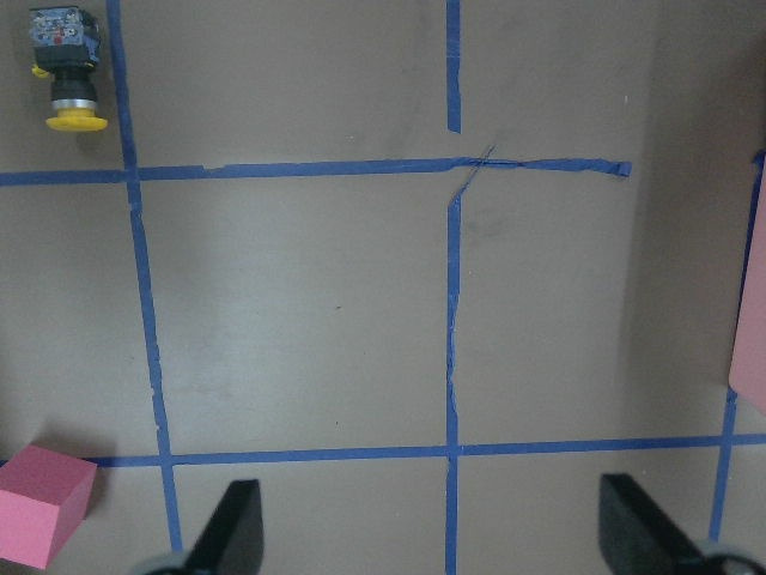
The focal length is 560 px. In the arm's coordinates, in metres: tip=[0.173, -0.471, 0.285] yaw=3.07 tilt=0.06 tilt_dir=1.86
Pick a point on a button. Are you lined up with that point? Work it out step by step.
Button: pixel (71, 73)
Spot straight below the gripper: (395, 304)
Offset right in the image ≈ -0.219 m
Offset up in the image ≈ 0.173 m
Image right, in the arm's axes = (cos(yaw), sin(yaw)) = (cos(3.07), sin(3.07)) = (-0.997, 0.072)
Image up, in the arm's axes = (-sin(yaw), cos(yaw)) = (-0.072, -0.997)
Move = offset right × image right + offset up × image up = -0.219 × (-0.997, 0.072) + 0.173 × (-0.072, -0.997) = (0.206, -0.188) m
Target = tip + move = (0.173, -0.471) + (0.206, -0.188) = (0.379, -0.659) m
Distance to move = √(0.206² + (-0.188)²) = 0.279 m
Lined up (within 0.02 m)? 0.279 ≥ 0.02, so no
